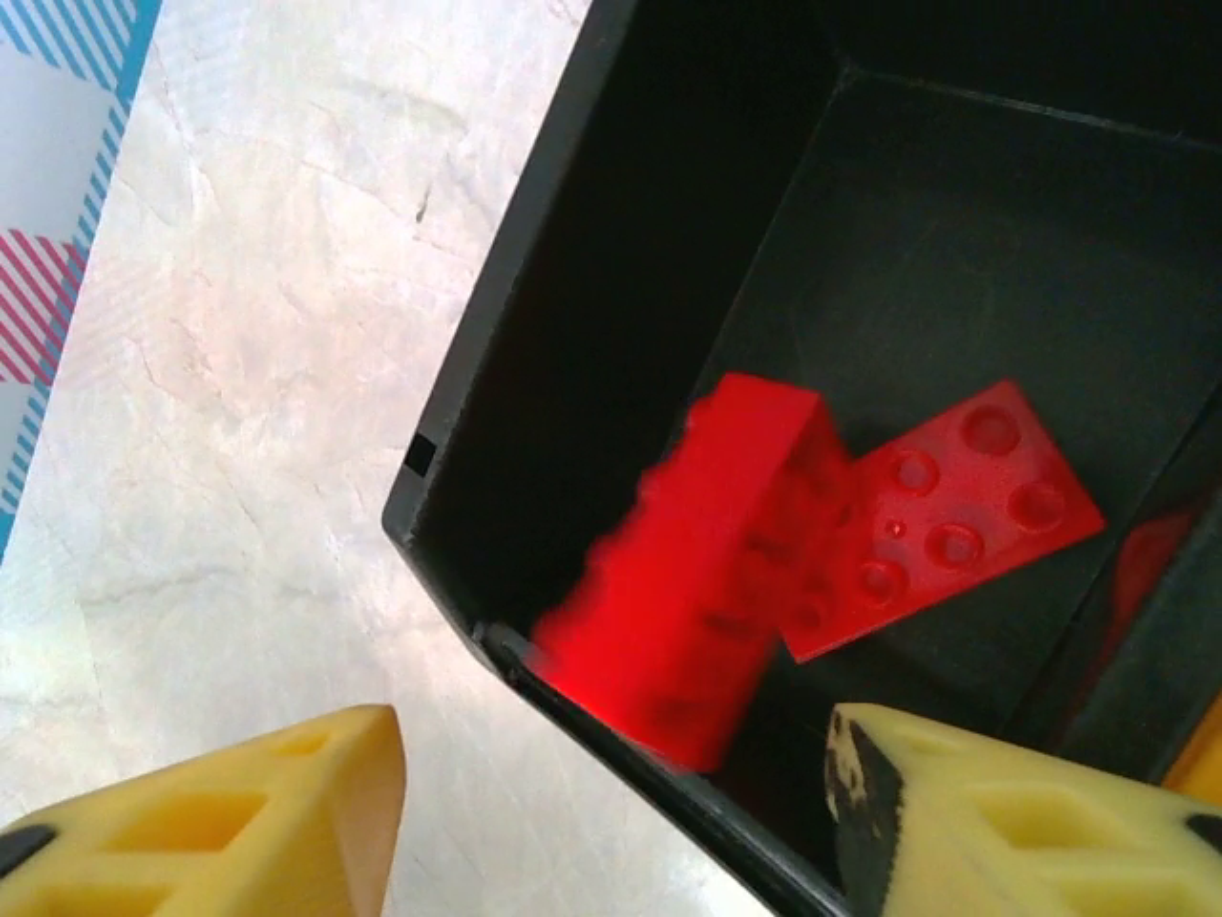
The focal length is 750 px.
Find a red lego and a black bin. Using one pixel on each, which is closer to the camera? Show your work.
Red lego: pixel (974, 495), depth ≈ 14.1 cm
Black bin: pixel (888, 205), depth ≈ 17.2 cm
Comparison: 14.1 < 17.2
Closer: red lego
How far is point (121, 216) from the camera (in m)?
0.366
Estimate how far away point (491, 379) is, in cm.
13.8
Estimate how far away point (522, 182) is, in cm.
13.1
